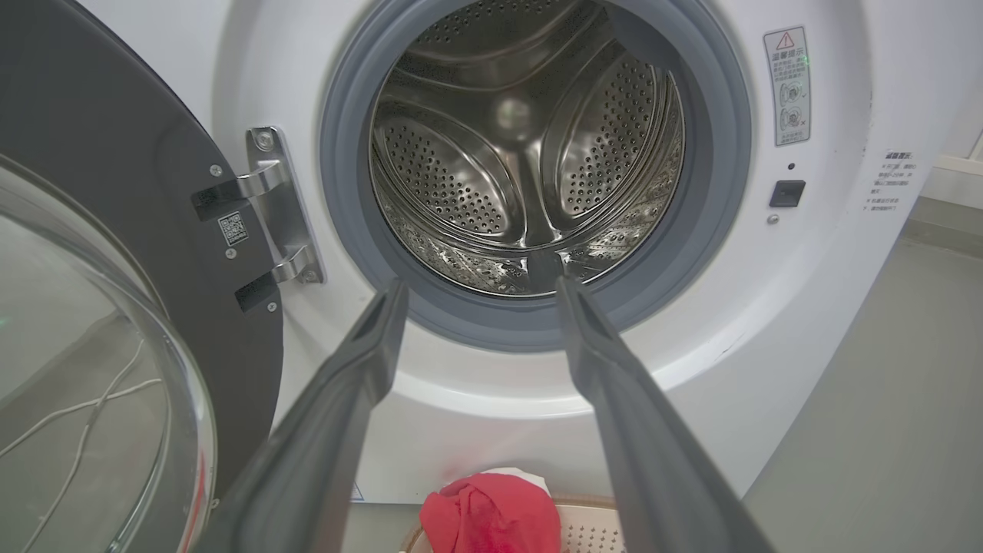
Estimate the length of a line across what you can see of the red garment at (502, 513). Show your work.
True size ≈ 15.0 cm
Opposite edges: (420, 513), (557, 513)
Size in the image = 557 − 420 = 137 px
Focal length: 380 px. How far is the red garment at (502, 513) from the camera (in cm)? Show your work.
Distance = focal length × true size ÷ size in the image = 380 × 15.0 ÷ 137 = 41.6 cm
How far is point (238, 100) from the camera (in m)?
0.276
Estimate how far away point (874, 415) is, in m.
0.635
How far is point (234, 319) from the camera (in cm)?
27.6
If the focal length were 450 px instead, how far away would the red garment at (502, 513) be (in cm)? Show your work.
Distance = focal length × true size ÷ size in the image = 450 × 15.0 ÷ 137 = 49.3 cm
